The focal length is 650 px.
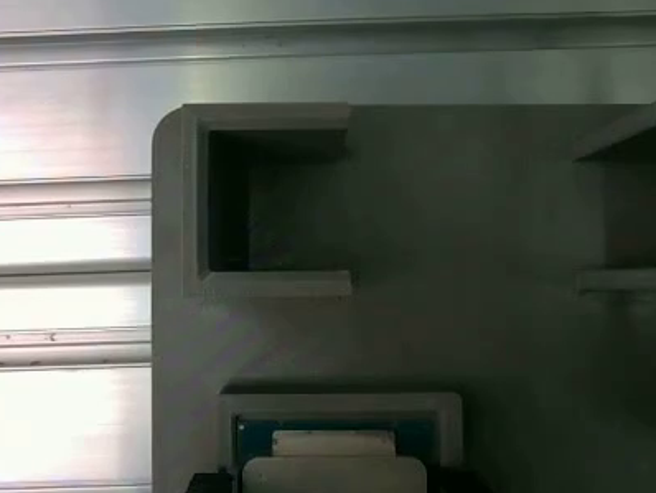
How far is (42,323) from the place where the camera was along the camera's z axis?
0.553 ft

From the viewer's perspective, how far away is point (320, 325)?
165mm

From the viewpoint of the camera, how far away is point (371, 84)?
0.569 ft

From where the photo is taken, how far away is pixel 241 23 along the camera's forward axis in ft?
0.566

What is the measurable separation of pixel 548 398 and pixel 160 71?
131 mm

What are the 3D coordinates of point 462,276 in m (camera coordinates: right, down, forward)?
(0.034, 0.008, 0.167)

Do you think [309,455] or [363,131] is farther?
[363,131]

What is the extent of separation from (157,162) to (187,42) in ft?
0.112

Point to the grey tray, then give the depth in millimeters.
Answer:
[510,333], 167 millimeters

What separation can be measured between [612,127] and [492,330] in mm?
56

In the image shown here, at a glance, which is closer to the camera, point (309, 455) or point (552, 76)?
point (309, 455)

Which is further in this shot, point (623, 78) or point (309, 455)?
point (623, 78)

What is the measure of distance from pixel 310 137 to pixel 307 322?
0.050 m

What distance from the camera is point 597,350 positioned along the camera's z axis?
0.168 meters

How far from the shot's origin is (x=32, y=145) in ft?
0.555

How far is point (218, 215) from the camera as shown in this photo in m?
0.136

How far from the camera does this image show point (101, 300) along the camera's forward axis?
0.169 m

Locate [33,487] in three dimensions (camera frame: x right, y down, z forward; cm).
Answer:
(-7.8, 6.4, 16.8)
